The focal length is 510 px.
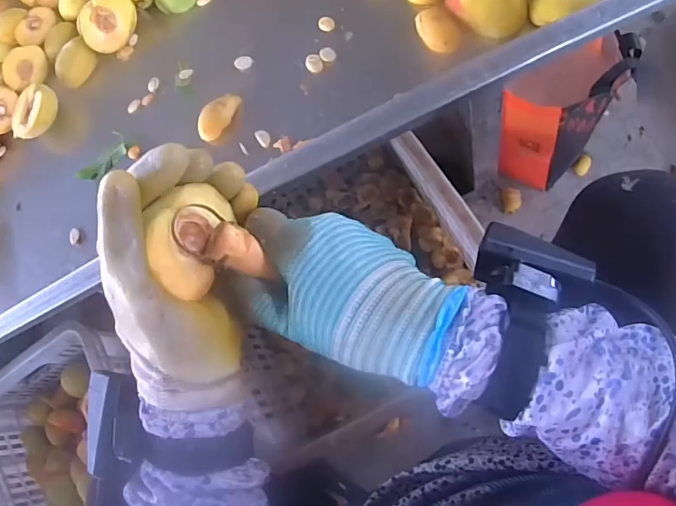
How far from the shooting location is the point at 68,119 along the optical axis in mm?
502

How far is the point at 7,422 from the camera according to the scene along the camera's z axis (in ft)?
2.36

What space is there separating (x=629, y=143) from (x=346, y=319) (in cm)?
67.6

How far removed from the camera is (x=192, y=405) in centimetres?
26.6

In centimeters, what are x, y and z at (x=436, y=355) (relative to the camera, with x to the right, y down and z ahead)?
(5.0, 5.2, 24.8)

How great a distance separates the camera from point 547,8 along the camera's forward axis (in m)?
0.34

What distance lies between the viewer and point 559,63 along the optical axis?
63.0cm

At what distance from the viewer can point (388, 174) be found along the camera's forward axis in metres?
0.78

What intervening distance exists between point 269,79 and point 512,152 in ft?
1.22

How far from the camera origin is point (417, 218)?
738 mm

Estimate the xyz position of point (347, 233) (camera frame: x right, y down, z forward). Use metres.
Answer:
(0.005, -0.011, 0.279)

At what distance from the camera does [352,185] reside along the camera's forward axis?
0.80 metres

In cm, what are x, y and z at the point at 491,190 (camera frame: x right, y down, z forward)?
(23.2, -9.2, 73.5)

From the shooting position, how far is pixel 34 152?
1.648 ft
